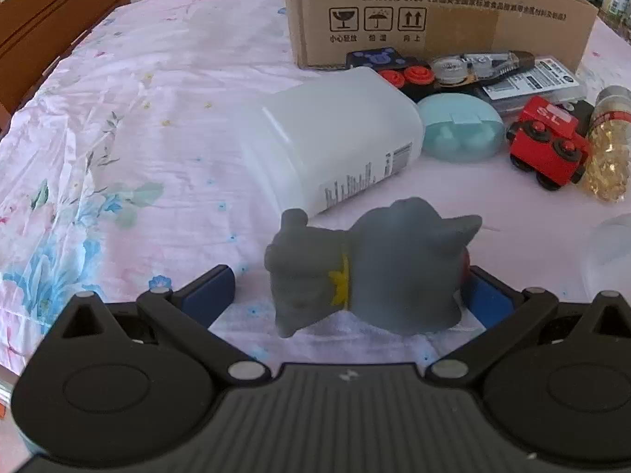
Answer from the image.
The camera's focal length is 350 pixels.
Operator: If this photo were printed on clear film and viewed from the back, would the red toy train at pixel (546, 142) be on the right or left of the grey rubber cat toy? Format: JSON
Robot: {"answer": "left"}
Operator: In pixel coordinates, is x of the red toy train minus x of the grey rubber cat toy positive or negative? Format: JSON
Robot: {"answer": "positive"}
Operator: Suppose scene points in front of the lens get negative z values. Which object's z is the minimum of the two, the red toy train or the grey rubber cat toy? Format: JSON
Robot: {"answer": "the red toy train"}
Operator: Suppose one were moved onto the camera's line of sight to the other, both keeping their distances. Which of the grey rubber cat toy or the red toy train would be blocked? Format: JSON
Robot: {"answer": "the red toy train"}
